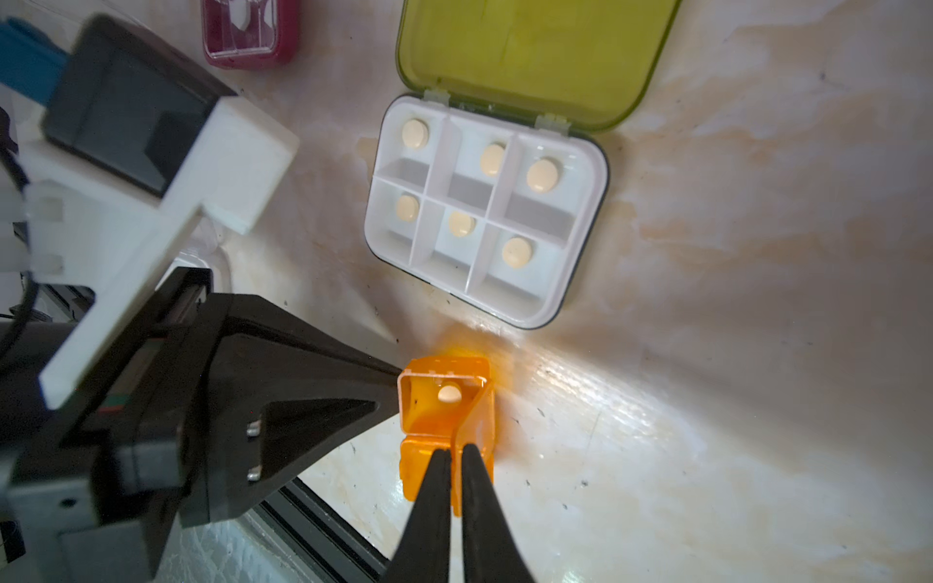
1. How long is the white tray seen at x=435, y=173 at its longest point (mm)? Just the number.
96
2. Camera distance of the white tray seen at x=435, y=173 (mm)? Just the number.
133
